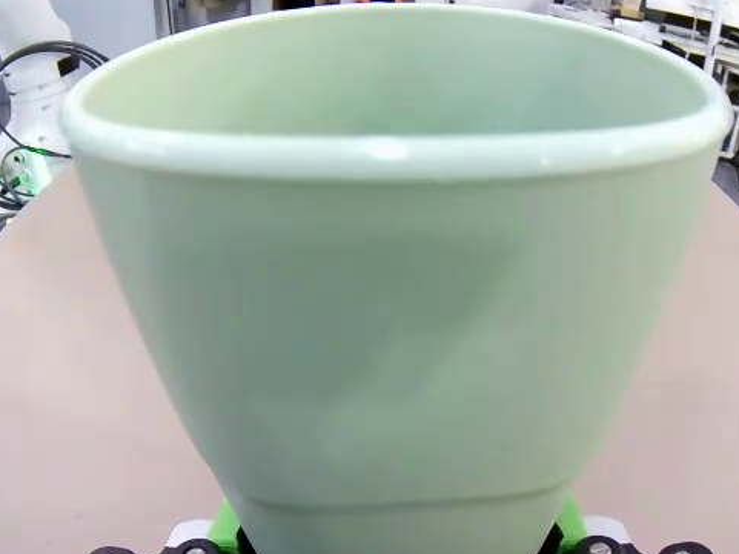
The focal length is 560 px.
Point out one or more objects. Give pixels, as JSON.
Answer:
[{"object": "mint green cup", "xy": [391, 261]}]

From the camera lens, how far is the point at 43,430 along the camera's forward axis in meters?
0.211

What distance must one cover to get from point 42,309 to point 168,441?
0.139m

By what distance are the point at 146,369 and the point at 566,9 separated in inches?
127.31

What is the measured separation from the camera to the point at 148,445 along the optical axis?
209 millimetres

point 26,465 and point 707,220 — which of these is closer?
point 26,465

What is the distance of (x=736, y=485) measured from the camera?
0.183 metres

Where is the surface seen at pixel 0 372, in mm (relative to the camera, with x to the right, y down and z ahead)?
(-191, 46, 240)

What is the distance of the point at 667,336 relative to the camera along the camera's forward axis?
0.859 ft

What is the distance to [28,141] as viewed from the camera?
66.5 centimetres

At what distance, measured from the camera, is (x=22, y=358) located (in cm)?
24.9

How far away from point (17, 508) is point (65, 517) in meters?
0.024

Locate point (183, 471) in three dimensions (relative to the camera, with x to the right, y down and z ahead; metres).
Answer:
(-0.073, 0.075, 0.198)

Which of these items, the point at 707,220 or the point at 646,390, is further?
the point at 707,220

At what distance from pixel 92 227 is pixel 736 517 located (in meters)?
0.410

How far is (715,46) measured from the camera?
88.42 inches

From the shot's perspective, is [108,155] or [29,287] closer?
[108,155]

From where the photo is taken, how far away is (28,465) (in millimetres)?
195
